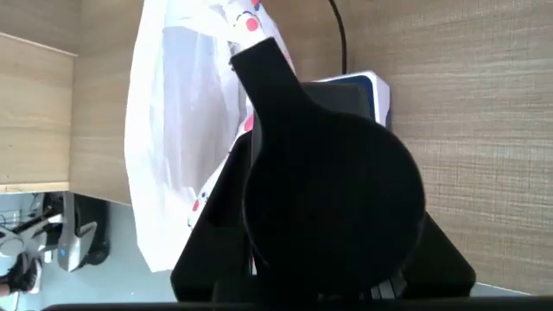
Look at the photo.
- depth reading for the bag at (x=181, y=130): 40.1 cm
- depth reading for pixel (x=123, y=23): 60.3 cm
- depth reading for pixel (x=443, y=75): 27.6 cm
- depth reading for pixel (x=210, y=118): 41.6 cm
- depth reading for pixel (x=489, y=245): 25.0 cm
- depth reading for pixel (x=164, y=111): 38.2 cm
- 3D dist the bag at (x=181, y=130) to pixel (x=31, y=107): 46.3 cm
- distance between pixel (x=443, y=75) and pixel (x=489, y=245): 16.7 cm
